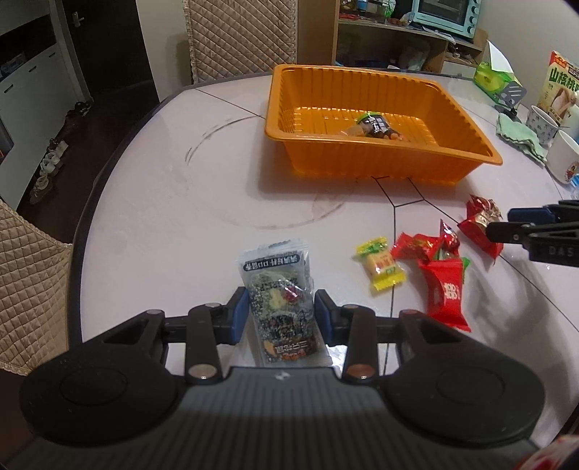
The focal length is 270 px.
**Is it pixel (x=246, y=134) or the pale round table at (x=163, y=202) that's closer to the camera? Return JSON.**
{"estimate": "pale round table at (x=163, y=202)"}

**Tell me how far into the scene the orange ribbed plastic tray at (x=391, y=158) sits, measured from the camera. (Unit: cm) Return JSON.**
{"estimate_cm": 26.4}

**For this image, determine the depth of pixel (x=414, y=280). (Unit: cm) Return JSON.**
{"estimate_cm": 22.3}

**As seen in the photo, which lies farther from the camera: pixel (x=353, y=269) or pixel (x=106, y=103)? Return JSON.**
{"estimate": "pixel (x=106, y=103)"}

**Report the depth value at pixel (x=413, y=49). (Unit: cm) Return JSON.**
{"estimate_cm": 103.4}

**Please identify which of pixel (x=232, y=281) and pixel (x=148, y=16) is nearest the camera. Return JSON.**
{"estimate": "pixel (x=232, y=281)"}

**how far is the pale round table at (x=163, y=202) from the orange ribbed plastic tray at (x=391, y=158) in real life
(Unit: cm) Return JSON.**
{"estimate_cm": 25.4}

**dist pixel (x=414, y=280) to pixel (x=353, y=269) (cm)? Return JSON.**
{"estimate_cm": 6.0}

